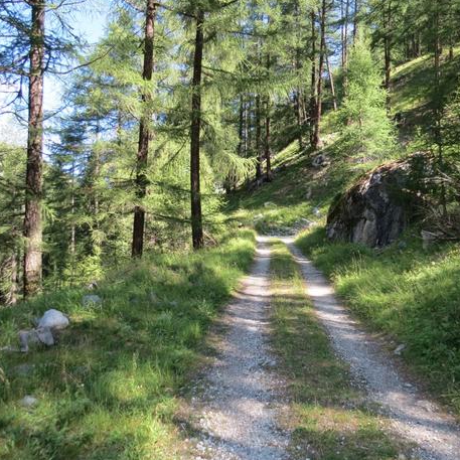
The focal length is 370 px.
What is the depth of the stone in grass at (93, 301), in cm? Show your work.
Edges: (82, 299), (101, 300)
Physical size: about 35.4 cm
Size in the image = sqrt((101 - 82)^2 + (300 - 299)^2) = 19 px
Depth = focal length * physical size / size in the image = 370 * 35.4 / 19 = 689.4 cm
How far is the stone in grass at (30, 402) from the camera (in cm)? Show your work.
Edges: (20, 401), (38, 401)
Physical size: about 18.4 cm
Size in the image = 38 - 20 = 18 px
Depth = focal length * physical size / size in the image = 370 * 18.4 / 18 = 378.2 cm
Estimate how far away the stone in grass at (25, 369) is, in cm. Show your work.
Edges: (13, 370), (34, 368)
Physical size: about 25.7 cm
Size in the image = sqrt((34 - 13)^2 + (370 - 368)^2) = 21 px
Depth = focal length * physical size / size in the image = 370 * 25.7 / 21 = 452.8 cm
